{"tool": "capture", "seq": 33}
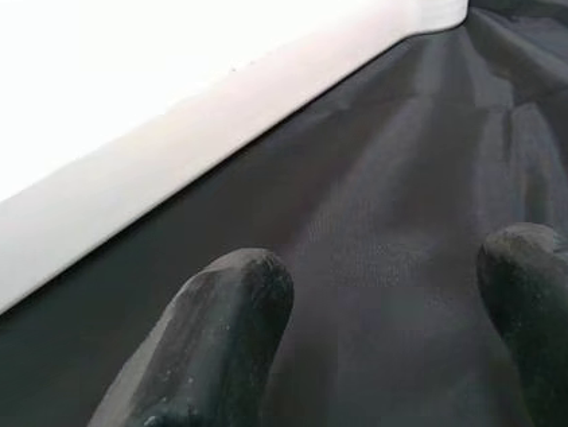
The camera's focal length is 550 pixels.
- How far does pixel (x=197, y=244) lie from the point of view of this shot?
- About 0.174 m
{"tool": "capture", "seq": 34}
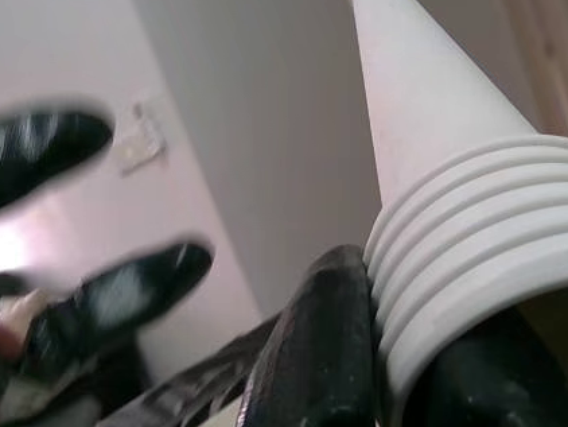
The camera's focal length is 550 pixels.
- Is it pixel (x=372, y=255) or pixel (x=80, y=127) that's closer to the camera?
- Pixel (x=372, y=255)
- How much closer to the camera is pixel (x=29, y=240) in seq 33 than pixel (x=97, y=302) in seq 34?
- 0.033 m
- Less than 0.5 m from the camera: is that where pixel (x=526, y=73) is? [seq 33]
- Yes
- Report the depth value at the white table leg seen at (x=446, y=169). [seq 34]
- About 0.074 m
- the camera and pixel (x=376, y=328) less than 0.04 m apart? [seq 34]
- No
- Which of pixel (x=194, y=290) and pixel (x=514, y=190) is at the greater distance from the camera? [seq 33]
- Pixel (x=514, y=190)
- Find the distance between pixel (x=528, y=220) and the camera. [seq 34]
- About 0.061 m
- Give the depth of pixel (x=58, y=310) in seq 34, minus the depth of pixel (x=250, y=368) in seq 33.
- 0.118 m
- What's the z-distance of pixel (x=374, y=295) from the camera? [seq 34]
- About 0.072 m
